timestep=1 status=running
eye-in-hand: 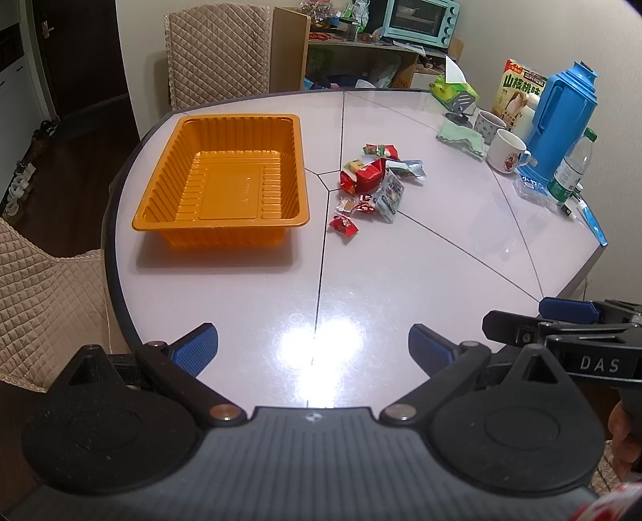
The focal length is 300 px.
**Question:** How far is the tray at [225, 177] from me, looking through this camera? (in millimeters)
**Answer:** The depth is 472 mm.

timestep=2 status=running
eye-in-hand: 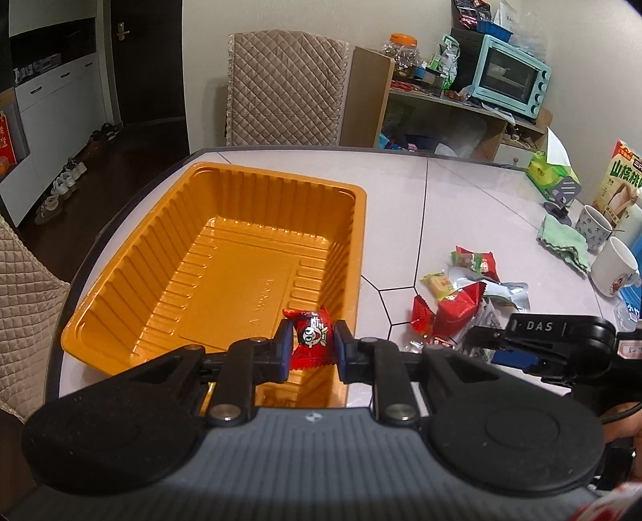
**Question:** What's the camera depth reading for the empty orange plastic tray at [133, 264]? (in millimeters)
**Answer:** Its depth is about 240 mm.

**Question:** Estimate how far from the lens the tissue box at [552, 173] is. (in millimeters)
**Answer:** Approximately 541 mm.

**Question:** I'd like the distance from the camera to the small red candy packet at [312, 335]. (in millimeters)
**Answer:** Estimated at 140 mm.

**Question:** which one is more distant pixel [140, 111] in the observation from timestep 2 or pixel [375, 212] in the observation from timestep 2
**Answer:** I think pixel [140, 111] in the observation from timestep 2.

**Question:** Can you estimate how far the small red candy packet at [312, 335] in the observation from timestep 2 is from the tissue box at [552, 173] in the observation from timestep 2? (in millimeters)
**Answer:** Roughly 752 mm in a straight line.

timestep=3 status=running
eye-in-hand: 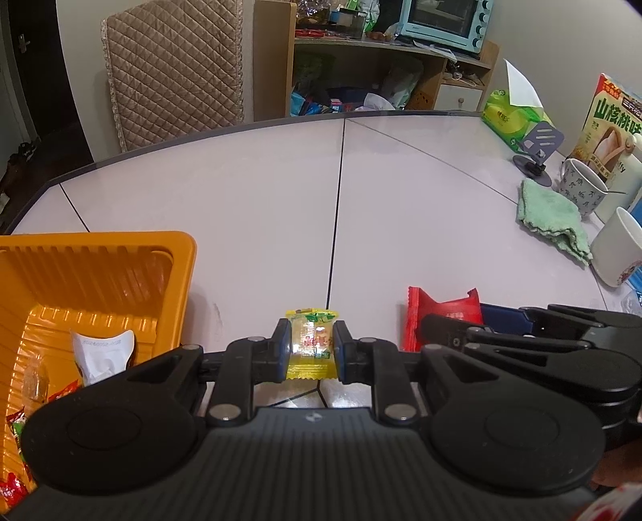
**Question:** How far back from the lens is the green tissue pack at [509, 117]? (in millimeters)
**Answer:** It's 443 mm away.

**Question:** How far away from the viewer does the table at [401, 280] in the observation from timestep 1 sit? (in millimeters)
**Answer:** Roughly 389 mm.

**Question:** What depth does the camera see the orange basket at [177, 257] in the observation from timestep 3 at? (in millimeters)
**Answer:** Estimated at 159 mm.

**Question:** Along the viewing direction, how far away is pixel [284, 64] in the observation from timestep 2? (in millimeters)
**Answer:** The camera is 923 mm from pixel [284, 64] in the observation from timestep 2.

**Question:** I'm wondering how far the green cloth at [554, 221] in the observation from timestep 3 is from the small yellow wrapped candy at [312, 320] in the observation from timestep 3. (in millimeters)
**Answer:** Roughly 345 mm.

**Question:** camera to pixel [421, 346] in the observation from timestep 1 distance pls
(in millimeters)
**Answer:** Depth: 121 mm.

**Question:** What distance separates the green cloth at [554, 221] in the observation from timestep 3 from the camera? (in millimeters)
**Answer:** About 288 mm.

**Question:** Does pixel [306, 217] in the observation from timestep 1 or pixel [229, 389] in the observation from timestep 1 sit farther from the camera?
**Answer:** Probably pixel [306, 217] in the observation from timestep 1.

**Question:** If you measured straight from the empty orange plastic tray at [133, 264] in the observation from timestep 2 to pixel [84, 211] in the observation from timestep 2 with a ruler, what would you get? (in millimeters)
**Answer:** roughly 1795 mm

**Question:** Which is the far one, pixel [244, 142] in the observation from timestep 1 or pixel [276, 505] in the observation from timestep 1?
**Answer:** It would be pixel [244, 142] in the observation from timestep 1.

